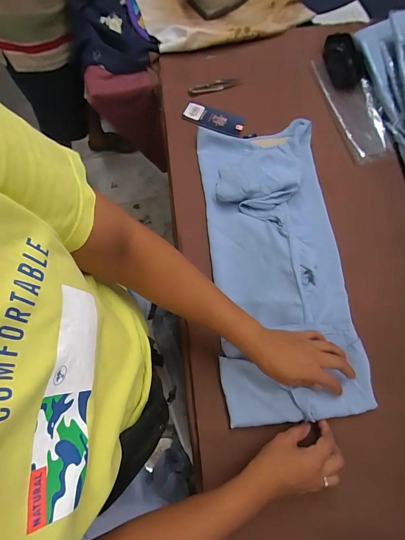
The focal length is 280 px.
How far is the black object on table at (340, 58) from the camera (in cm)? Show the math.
Endpoints: (334, 33), (352, 90)
Physical size ≈ 12.3 cm
Size in pixels = √((352 − 334)² + (90 − 33)²) = 60 px
Depth = focal length × physical size / size in pixels = 280 × 12.3 / 60 = 57.4 cm
